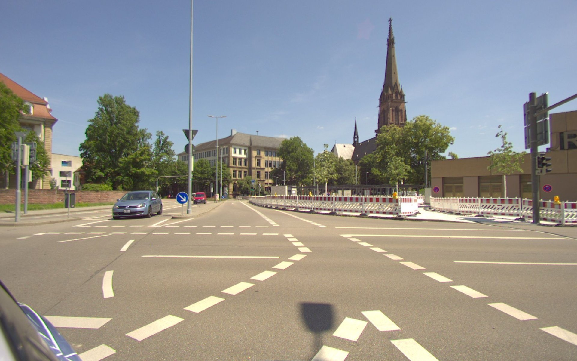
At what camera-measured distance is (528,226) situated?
482 inches

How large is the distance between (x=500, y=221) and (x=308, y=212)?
10.8 metres

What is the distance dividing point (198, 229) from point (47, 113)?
6356cm

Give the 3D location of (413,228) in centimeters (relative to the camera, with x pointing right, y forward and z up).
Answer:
(466, 1085, -173)

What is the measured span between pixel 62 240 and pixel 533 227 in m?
16.1

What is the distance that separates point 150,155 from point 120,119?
10.1 metres

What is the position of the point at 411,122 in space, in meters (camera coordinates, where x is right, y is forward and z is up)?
(31.69, 74.37, 13.68)

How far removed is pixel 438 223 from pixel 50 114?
233ft

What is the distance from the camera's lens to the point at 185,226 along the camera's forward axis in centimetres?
1144

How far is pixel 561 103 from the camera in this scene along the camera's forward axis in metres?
13.1

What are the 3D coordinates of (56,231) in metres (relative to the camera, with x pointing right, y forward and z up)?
(-7.76, 10.21, -1.72)

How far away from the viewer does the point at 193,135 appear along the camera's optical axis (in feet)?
54.7

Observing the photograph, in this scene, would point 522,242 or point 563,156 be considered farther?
point 563,156

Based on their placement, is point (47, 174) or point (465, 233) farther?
point (47, 174)

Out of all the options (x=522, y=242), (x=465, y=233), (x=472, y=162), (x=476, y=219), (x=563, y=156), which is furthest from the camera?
(x=472, y=162)

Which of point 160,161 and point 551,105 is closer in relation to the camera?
point 551,105

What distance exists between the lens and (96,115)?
2589 inches

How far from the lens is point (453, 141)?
69160mm

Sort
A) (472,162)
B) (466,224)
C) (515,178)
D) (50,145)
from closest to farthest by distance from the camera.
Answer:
1. (466,224)
2. (515,178)
3. (472,162)
4. (50,145)

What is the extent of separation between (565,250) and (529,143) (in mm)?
10907

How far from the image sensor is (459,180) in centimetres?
2855

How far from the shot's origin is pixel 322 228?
1073 cm

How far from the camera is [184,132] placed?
54.3ft
